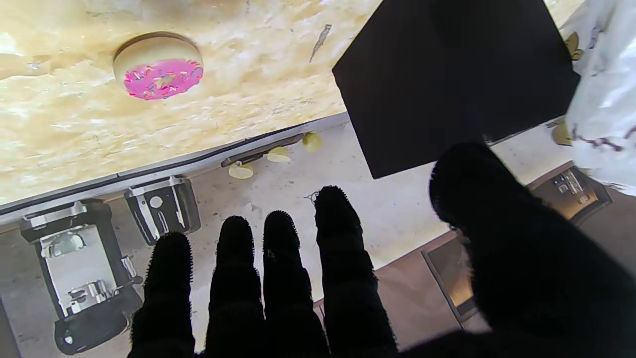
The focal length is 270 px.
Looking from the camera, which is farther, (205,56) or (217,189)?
(217,189)

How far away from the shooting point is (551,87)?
0.716 feet

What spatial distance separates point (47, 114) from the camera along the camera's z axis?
224 mm

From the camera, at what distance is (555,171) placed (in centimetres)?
74.0

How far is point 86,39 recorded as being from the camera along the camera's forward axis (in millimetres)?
165

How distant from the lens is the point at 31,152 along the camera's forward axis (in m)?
0.27

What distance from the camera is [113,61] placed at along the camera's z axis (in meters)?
0.19

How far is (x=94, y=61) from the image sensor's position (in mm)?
185

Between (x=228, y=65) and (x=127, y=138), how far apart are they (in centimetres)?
17.2

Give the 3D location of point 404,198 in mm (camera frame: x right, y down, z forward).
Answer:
(208, 42, 573)

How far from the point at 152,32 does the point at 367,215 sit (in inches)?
18.04

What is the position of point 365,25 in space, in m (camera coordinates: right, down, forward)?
(0.058, -0.147, 0.261)

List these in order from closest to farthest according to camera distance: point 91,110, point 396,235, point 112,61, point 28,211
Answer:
point 112,61, point 91,110, point 28,211, point 396,235

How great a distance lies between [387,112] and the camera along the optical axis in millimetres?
269

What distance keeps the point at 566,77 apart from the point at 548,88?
0.03 metres

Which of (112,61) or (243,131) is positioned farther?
(243,131)

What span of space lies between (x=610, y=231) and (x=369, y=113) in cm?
89.5

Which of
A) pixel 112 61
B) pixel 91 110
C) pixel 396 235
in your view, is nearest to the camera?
pixel 112 61

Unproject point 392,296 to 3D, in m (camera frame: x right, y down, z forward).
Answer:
(0.159, 0.218, 0.498)

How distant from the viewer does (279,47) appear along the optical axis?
249 millimetres

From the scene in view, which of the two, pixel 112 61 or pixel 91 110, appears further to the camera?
pixel 91 110

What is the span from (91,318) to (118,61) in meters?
0.41

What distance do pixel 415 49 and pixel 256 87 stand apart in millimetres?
174
